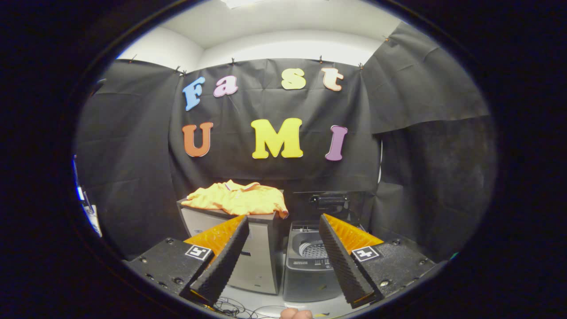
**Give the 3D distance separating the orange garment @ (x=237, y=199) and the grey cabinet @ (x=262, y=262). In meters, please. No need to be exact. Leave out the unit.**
0.32

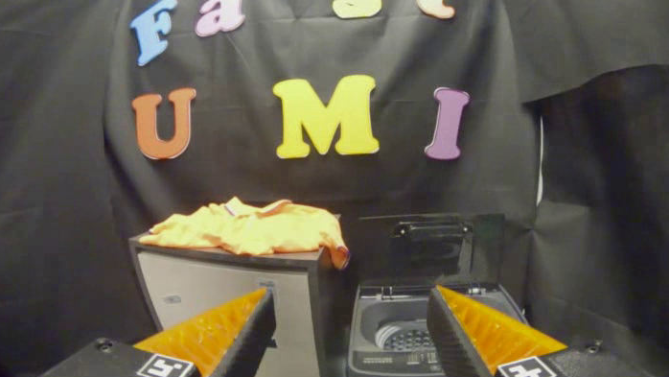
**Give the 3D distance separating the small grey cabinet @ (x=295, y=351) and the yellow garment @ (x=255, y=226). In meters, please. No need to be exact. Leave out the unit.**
0.30

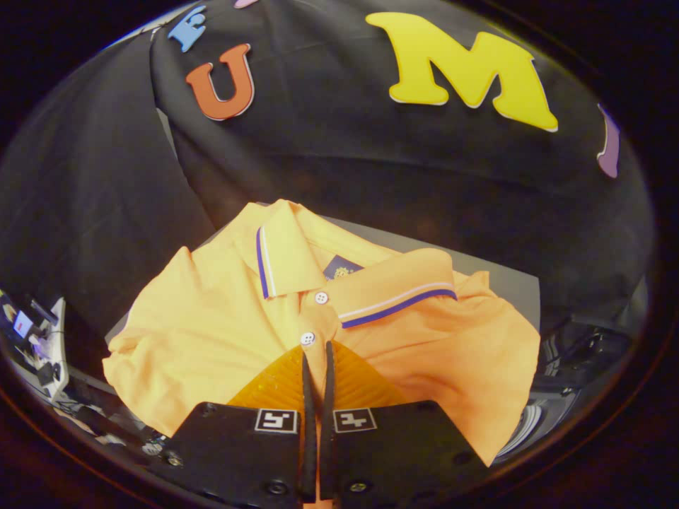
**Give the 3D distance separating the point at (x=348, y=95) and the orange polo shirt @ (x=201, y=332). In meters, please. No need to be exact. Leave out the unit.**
0.55

